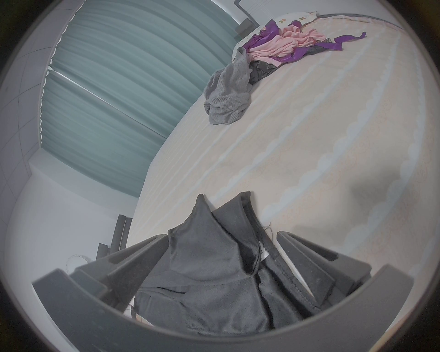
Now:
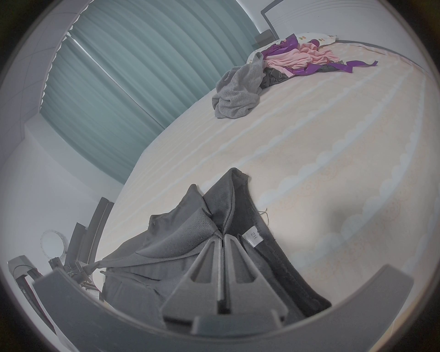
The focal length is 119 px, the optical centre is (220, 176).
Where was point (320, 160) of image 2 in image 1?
[321, 166]
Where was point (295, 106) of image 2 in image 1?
[288, 101]
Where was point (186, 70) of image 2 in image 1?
[175, 78]
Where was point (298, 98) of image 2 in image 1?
[290, 91]
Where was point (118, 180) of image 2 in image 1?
[132, 194]
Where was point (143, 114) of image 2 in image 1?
[142, 129]
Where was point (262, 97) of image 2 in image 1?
[253, 94]
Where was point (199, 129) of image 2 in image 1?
[197, 138]
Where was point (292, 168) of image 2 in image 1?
[293, 178]
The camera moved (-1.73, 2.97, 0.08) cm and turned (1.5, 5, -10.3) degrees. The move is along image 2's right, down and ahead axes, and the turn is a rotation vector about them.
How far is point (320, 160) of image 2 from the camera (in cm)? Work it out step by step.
Match in image 1: (321, 166)
Lens distortion: too large to triangulate
Estimated depth ≈ 11.6 cm
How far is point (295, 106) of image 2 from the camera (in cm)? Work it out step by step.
Match in image 1: (288, 101)
Lens distortion: too large to triangulate
Estimated depth ≈ 19.2 cm
